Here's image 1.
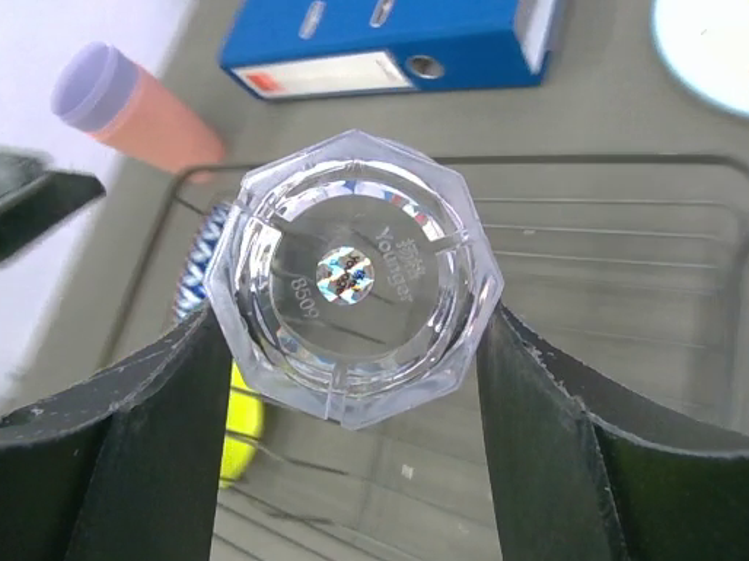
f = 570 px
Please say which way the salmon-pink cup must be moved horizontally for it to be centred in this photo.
Right.
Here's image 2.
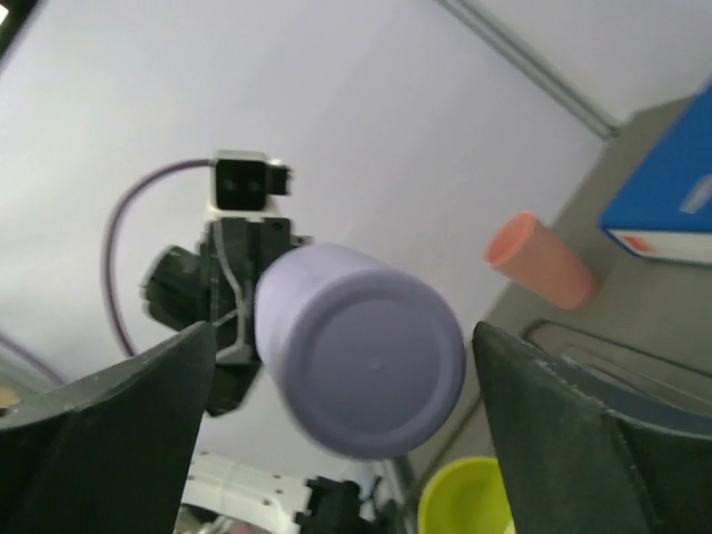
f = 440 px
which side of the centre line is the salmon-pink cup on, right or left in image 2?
Right.
